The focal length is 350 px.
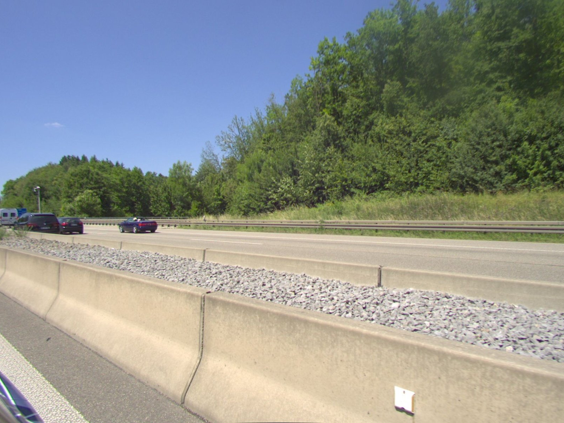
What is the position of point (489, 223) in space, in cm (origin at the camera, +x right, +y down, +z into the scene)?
(1066, 60, 1807)

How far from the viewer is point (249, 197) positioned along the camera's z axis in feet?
135

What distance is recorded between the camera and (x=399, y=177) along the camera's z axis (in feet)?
90.3

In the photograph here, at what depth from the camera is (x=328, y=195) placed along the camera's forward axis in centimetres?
3435

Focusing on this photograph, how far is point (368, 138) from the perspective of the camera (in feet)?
119

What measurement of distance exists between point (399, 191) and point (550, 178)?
962cm

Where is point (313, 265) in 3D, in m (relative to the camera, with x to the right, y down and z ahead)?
(0.87, 1.45, 9.74)

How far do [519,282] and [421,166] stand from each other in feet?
70.3

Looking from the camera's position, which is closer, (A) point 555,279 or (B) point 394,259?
(A) point 555,279

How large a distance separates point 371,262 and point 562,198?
16528mm

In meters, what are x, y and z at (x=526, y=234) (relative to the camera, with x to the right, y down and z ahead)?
(11.73, 1.09, 16.94)

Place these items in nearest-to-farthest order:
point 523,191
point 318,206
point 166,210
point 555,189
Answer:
1. point 555,189
2. point 523,191
3. point 318,206
4. point 166,210

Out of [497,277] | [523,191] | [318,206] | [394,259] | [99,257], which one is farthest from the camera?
[318,206]

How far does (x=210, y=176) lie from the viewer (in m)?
56.1

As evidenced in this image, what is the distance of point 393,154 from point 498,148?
8556 mm

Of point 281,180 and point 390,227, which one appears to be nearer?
point 390,227

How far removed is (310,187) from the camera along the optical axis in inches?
1309

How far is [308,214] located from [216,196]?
27.6 m

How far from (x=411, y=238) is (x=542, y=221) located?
5914 mm

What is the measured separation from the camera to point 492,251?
12.1m

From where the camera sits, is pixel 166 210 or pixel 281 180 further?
pixel 166 210

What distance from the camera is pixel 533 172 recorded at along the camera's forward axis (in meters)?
22.4

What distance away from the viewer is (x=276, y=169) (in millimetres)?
37355
